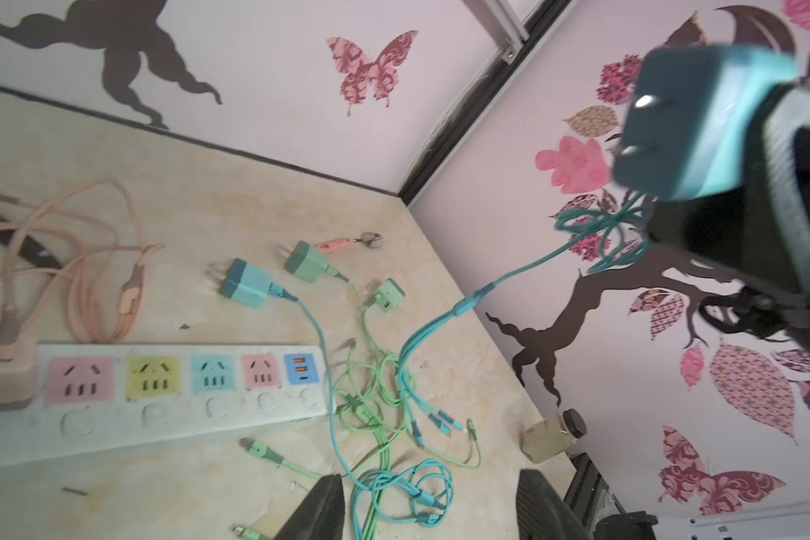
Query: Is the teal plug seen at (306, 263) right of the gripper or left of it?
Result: left
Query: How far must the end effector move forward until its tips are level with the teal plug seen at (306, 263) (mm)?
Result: 379
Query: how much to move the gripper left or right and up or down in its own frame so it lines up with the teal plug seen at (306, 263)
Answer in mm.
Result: left: 163, down: 87
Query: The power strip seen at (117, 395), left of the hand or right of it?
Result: left
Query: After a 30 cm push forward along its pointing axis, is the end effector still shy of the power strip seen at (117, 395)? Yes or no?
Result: No
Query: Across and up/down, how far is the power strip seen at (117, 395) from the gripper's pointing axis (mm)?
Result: left: 227, down: 87
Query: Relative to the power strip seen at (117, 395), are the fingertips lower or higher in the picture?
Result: Lower
